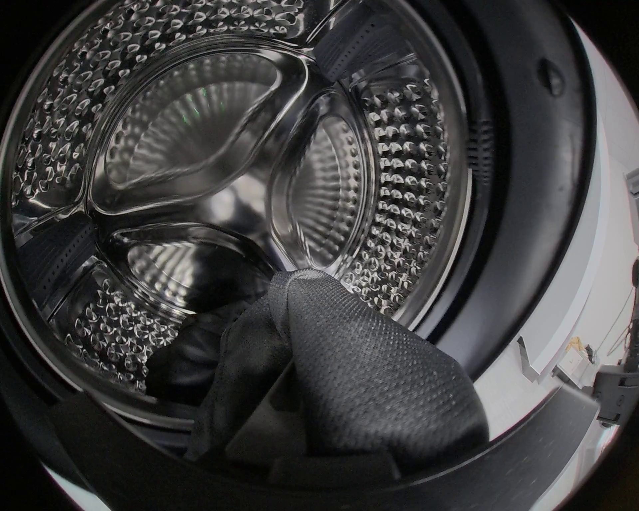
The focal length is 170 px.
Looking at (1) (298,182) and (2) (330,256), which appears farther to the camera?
(2) (330,256)

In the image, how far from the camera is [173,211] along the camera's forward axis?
189 mm

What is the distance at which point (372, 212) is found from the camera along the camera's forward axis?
33.9 centimetres

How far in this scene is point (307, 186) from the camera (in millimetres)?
275

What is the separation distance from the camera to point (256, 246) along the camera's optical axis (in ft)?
0.85

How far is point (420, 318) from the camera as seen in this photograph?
0.476 feet

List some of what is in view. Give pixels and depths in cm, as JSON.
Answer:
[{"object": "dimpled steel drum", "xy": [200, 133], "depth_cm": 17.0}]

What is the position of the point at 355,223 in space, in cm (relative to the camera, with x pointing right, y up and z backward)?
(7.6, 6.6, -35.7)

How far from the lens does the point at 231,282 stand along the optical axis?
1.002 ft

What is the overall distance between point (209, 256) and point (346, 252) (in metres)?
0.27

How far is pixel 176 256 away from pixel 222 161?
164 millimetres

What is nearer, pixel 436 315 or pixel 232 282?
pixel 436 315

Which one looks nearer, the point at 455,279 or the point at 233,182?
the point at 455,279

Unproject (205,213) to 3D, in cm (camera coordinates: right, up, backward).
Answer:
(-15.5, 5.6, -20.7)

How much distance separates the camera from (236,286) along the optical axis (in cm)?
32.2

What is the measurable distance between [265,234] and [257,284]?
0.12 metres

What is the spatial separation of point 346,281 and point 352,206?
0.529 ft

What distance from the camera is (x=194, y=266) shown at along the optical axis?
10.01 inches
